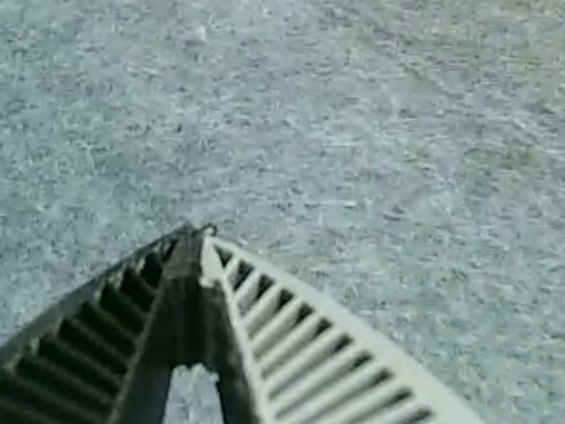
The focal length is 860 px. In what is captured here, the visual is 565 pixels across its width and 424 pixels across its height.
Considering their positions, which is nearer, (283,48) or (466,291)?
(466,291)

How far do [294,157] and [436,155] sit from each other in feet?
0.118

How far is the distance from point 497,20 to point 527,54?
14 mm

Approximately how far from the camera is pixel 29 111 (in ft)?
0.735

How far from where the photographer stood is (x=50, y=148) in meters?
0.219

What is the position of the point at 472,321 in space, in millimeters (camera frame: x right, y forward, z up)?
(43, 202, -25)

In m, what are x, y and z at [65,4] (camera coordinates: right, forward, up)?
(-0.062, 0.240, 0.059)

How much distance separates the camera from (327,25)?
0.239 metres

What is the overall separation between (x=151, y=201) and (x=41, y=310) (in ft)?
0.120

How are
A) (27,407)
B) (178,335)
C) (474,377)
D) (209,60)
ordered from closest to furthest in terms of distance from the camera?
(27,407)
(178,335)
(474,377)
(209,60)

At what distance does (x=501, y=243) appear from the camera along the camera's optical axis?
211 millimetres

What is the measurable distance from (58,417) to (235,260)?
3.7cm

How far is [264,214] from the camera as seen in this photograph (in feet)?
0.698

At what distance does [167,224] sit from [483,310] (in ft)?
0.253

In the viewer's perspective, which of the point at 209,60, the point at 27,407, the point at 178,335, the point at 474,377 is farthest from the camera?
the point at 209,60

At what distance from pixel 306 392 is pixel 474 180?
13.1cm

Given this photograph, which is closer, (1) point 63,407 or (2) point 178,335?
(1) point 63,407

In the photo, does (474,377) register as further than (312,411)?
Yes

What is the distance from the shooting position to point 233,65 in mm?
232

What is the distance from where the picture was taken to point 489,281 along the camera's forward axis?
20.7cm

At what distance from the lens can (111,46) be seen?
0.234 m

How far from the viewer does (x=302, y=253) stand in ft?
0.685

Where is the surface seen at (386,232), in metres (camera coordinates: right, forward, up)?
(0.025, 0.212, -0.005)
